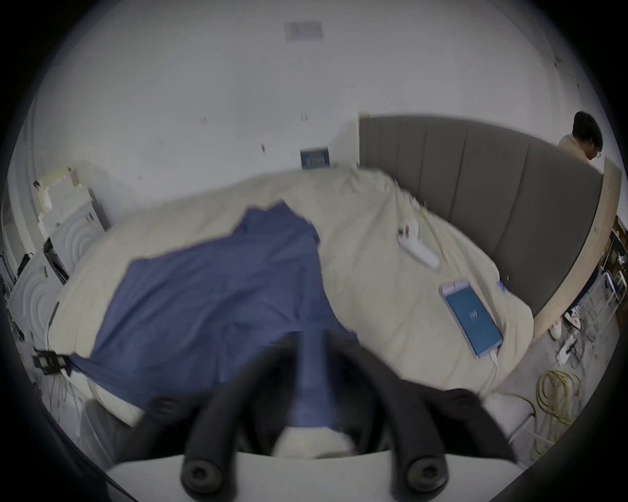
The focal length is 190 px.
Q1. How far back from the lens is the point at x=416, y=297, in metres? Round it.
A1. 0.29 metres

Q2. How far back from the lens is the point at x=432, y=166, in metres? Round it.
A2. 0.43 metres

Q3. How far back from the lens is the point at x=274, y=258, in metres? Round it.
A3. 0.40 metres

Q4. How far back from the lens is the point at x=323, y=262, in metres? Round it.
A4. 0.38 metres

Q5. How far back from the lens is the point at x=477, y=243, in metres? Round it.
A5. 0.31 metres

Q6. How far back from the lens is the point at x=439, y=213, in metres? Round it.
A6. 0.44 metres

